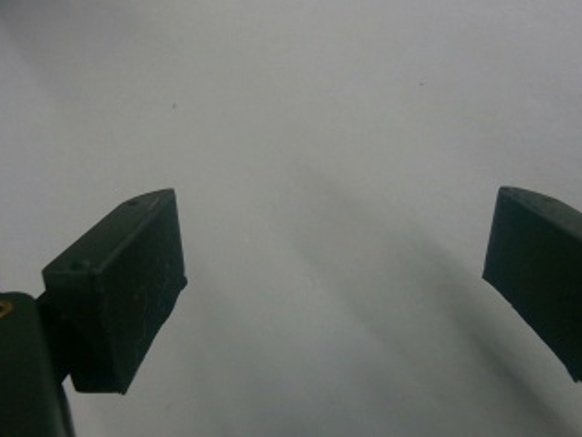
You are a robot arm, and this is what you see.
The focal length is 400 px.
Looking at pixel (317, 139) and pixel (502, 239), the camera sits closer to pixel (502, 239).
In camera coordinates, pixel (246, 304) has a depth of 143mm.
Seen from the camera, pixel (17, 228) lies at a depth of 188mm.
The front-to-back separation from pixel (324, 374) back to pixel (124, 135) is 64mm.
